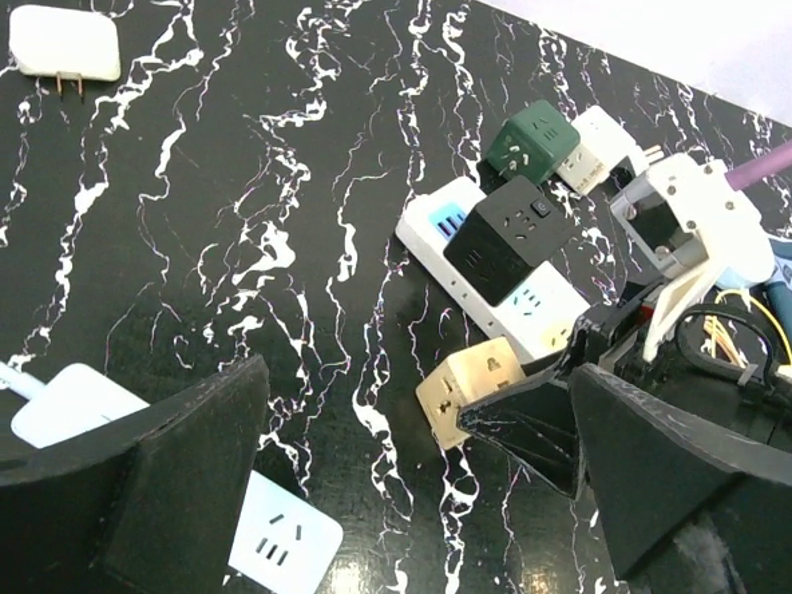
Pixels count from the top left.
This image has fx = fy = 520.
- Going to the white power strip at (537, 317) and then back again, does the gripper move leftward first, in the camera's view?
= no
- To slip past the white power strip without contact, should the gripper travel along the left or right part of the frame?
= left
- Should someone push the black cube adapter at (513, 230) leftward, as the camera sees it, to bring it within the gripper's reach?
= yes
